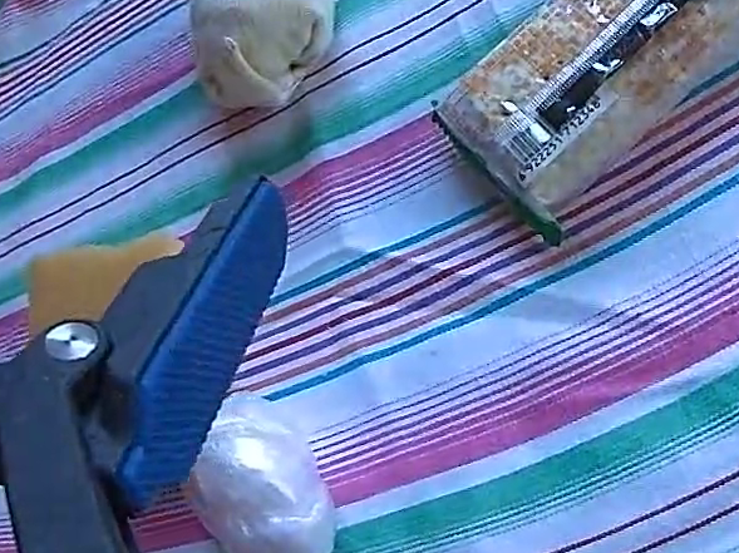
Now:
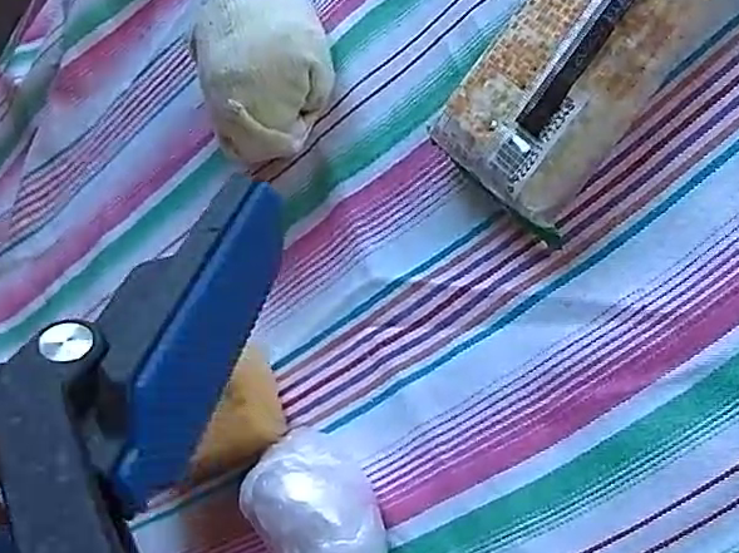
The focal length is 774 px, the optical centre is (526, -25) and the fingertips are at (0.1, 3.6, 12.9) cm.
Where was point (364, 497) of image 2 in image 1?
[312, 473]
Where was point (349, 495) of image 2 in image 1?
[303, 471]
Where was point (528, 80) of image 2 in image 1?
[553, 72]
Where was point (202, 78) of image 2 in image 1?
[192, 10]
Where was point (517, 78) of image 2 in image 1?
[542, 68]
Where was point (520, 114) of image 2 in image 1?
[541, 104]
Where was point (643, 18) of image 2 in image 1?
[680, 31]
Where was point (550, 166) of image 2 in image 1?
[567, 160]
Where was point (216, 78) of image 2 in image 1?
[215, 12]
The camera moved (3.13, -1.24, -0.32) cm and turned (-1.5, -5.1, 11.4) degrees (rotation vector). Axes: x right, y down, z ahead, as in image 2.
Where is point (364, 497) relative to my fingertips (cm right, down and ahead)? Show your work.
In image 1: (312, 473)
Lens distortion: too large to triangulate
Depth by eye ≈ 17.2 cm
Right of the camera ≈ -4.4 cm
Down from the camera ≈ 14.2 cm
From the fingertips = (right, down, depth) − fingertips = (-4.4, 14.2, 17.2) − (0.1, 3.6, 12.9) = (-4.5, 10.6, 4.3) cm
Between the fingers? no
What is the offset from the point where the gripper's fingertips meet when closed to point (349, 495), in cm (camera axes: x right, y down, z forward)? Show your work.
In image 1: (303, 471)
Lens distortion: too large to triangulate
Depth by eye ≈ 16.8 cm
Right of the camera ≈ -4.7 cm
Down from the camera ≈ 13.9 cm
From the fingertips = (right, down, depth) − fingertips = (-4.7, 13.9, 16.8) − (0.1, 3.6, 12.9) = (-4.8, 10.3, 3.9) cm
Between the fingers? no
